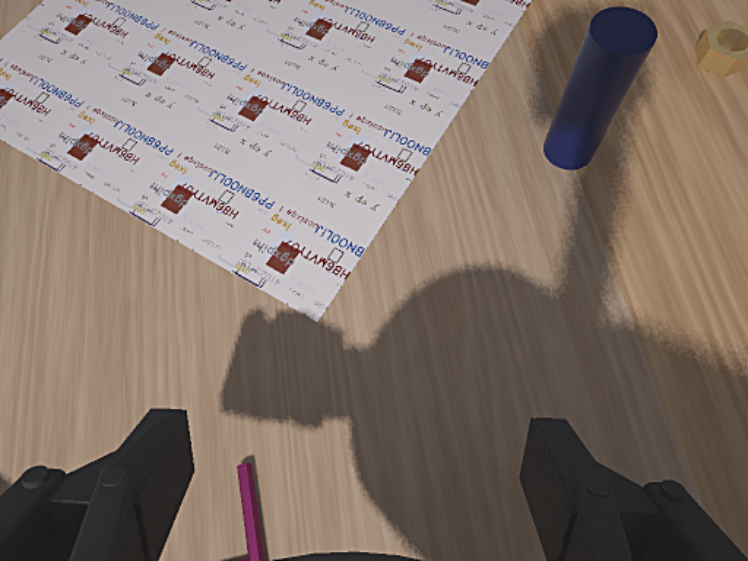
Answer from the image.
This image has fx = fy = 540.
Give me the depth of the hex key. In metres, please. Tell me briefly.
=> It's 0.17 m away.
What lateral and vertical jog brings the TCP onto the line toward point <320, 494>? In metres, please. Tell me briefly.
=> Shift it 0.01 m to the left and 0.04 m down.
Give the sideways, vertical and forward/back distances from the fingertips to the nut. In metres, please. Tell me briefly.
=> 0.15 m to the right, 0.08 m up and 0.14 m forward, relative to the hand.
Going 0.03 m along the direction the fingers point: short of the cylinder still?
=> Yes
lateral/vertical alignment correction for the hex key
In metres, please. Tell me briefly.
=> 0.03 m to the left and 0.04 m down to line up with the hex key.
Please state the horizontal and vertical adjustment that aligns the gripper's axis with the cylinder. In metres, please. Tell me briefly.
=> 0.08 m to the right and 0.08 m up should do it.
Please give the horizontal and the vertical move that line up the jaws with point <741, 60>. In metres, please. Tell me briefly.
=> 0.16 m to the right and 0.08 m up.
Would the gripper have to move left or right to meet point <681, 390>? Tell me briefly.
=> I'd say right.
